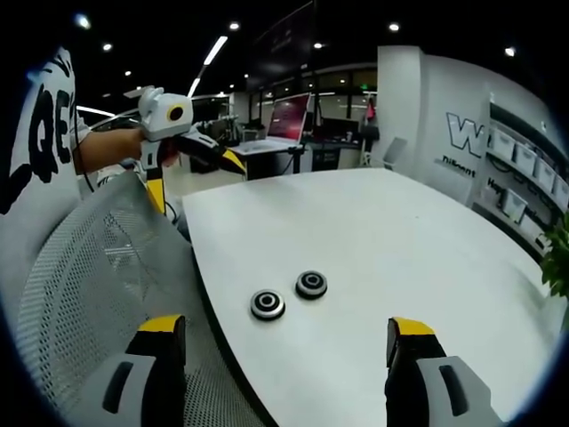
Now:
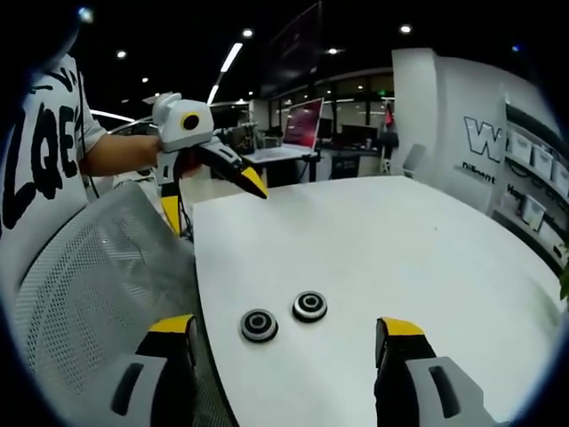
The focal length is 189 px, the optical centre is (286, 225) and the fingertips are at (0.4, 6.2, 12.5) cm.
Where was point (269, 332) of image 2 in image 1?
[278, 310]
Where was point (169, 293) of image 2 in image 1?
[164, 284]
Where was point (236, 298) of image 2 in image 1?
[241, 281]
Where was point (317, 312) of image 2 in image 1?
[319, 289]
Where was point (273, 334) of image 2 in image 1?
[281, 311]
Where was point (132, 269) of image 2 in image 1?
[129, 260]
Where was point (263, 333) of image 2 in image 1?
[272, 311]
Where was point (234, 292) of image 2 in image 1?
[237, 275]
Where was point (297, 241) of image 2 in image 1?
[290, 228]
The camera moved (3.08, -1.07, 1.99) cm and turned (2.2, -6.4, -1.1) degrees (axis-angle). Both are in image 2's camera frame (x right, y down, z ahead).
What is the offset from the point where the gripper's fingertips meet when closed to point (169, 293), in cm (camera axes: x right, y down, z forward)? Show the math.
Same point in image 1: (164, 284)
Lens distortion: too large to triangulate
Depth ≈ 21.1 cm
Right of the camera ≈ -16.1 cm
Down from the camera ≈ 9.2 cm
Offset = (right, down, depth) - fingertips = (-16.1, 9.2, 21.1) - (0.4, 6.2, 12.5) = (-16.5, 3.0, 8.6) cm
Would closing now pinch that exact spot? no
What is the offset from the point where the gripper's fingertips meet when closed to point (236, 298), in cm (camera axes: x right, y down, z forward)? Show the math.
Same point in image 1: (241, 281)
Lens distortion: too large to triangulate
Depth ≈ 24.4 cm
Right of the camera ≈ -7.0 cm
Down from the camera ≈ 10.2 cm
Offset = (right, down, depth) - fingertips = (-7.0, 10.2, 24.4) - (0.4, 6.2, 12.5) = (-7.4, 4.0, 11.9) cm
Would closing now pinch that exact spot? no
